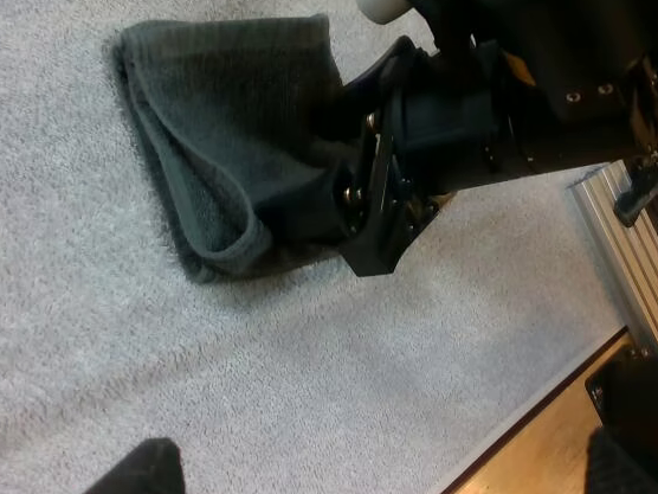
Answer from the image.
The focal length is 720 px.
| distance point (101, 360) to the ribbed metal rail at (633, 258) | 44 cm |
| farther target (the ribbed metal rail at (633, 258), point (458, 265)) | the ribbed metal rail at (633, 258) |
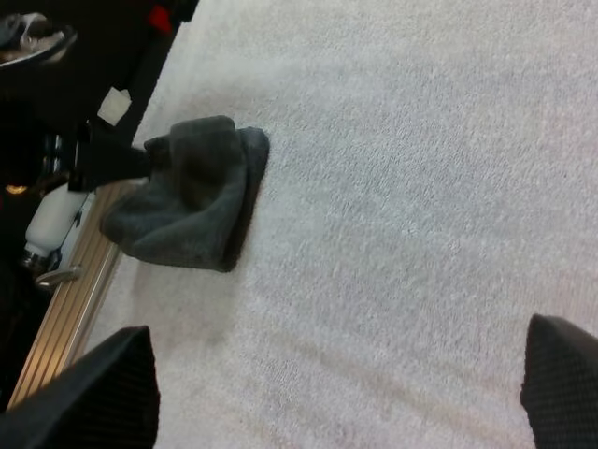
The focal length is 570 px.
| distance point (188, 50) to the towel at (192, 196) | 26 cm |
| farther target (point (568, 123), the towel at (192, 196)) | the towel at (192, 196) |
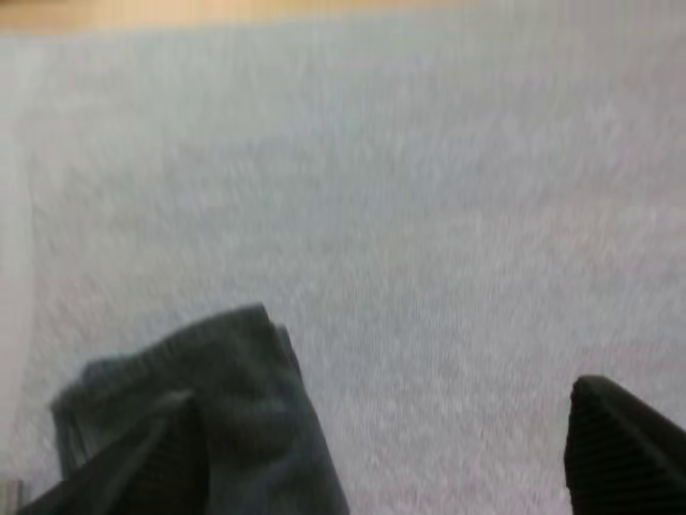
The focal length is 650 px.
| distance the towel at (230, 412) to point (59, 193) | 26 cm |
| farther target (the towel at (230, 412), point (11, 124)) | point (11, 124) |
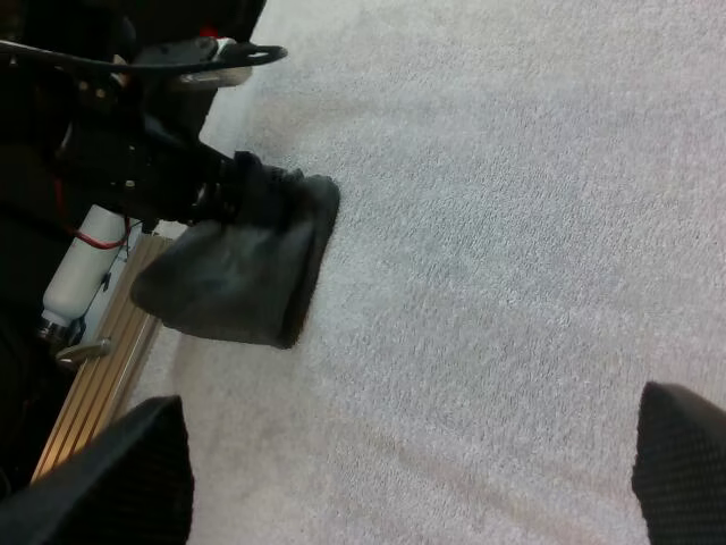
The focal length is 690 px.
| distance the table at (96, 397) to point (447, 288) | 38 cm |
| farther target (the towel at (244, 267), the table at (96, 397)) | the table |
